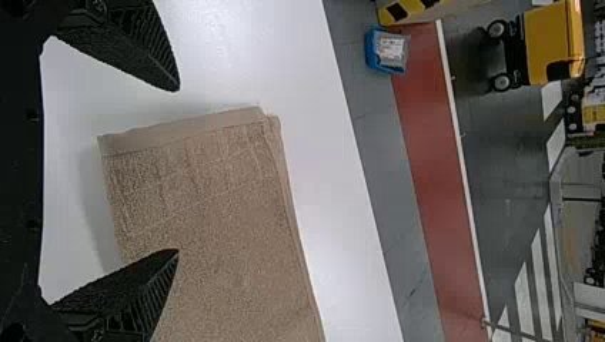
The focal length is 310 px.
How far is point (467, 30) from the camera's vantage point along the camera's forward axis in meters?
2.903

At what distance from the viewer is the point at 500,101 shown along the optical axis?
3.459 metres

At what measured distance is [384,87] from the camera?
195.3cm

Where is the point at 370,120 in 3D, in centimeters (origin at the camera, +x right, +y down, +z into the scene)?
(40.3, -29.4, 184.4)

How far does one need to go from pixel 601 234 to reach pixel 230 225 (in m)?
10.563

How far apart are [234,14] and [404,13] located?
1.851m

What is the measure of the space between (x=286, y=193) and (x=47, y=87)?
0.686 feet

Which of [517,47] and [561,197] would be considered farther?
[561,197]

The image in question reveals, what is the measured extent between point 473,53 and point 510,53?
1.923ft

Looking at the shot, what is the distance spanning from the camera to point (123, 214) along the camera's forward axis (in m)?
0.222

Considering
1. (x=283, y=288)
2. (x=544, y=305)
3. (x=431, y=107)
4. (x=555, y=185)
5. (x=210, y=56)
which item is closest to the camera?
(x=210, y=56)

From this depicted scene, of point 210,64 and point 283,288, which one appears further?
point 283,288

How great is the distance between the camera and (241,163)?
28.7 cm

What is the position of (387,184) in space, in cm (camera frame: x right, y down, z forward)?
(53.2, 9.4, 194.0)

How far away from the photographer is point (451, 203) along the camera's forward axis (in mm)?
2537

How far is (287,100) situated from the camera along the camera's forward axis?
0.339 meters

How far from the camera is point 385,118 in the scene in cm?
195.2

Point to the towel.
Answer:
[214,207]
